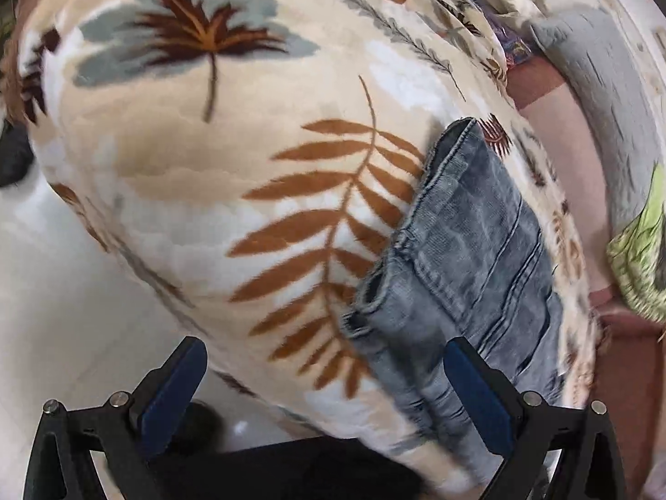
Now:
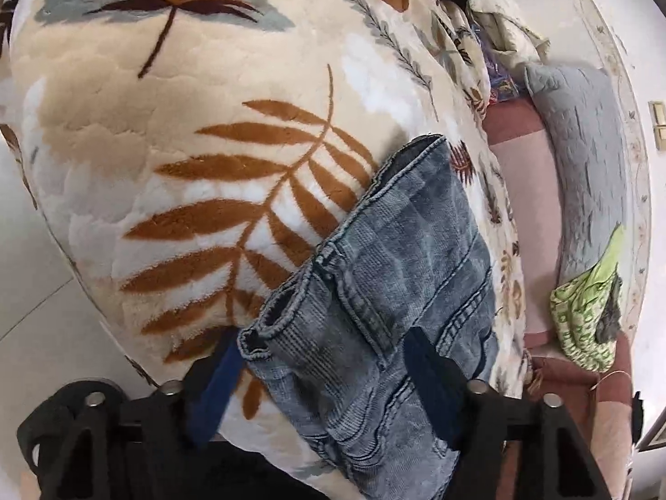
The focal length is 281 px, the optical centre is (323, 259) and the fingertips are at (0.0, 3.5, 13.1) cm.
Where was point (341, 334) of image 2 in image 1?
[425, 304]
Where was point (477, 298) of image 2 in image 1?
[533, 259]
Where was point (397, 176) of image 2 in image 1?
[444, 163]
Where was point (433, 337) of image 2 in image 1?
[500, 300]
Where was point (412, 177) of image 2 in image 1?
[456, 161]
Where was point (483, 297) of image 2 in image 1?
[539, 257]
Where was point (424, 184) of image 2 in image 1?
[468, 166]
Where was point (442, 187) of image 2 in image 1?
[483, 164]
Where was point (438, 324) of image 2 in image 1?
[503, 288]
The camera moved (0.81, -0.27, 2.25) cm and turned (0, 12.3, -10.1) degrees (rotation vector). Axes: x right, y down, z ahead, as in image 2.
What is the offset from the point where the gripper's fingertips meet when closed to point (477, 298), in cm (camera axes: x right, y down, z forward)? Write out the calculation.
Match in image 1: (533, 259)
Lens distortion: too large to triangulate
Estimated depth ≈ 17.0 cm
Right of the camera ≈ 10.6 cm
Down from the camera ≈ 2.7 cm
From the fingertips = (right, down, depth) − fingertips = (10.6, 2.7, 17.0) − (0.0, 3.5, 13.1) = (10.6, -0.8, 3.9) cm
Would the fingertips close on that exact spot? no
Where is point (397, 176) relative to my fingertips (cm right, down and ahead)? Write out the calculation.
Match in image 1: (444, 163)
Lens distortion: too large to triangulate
Estimated depth ≈ 13.8 cm
Right of the camera ≈ 3.9 cm
Down from the camera ≈ -4.3 cm
From the fingertips = (right, down, depth) − fingertips = (3.9, -4.3, 13.8) − (0.0, 3.5, 13.1) = (3.9, -7.8, 0.7) cm
Would the fingertips close on that exact spot? no
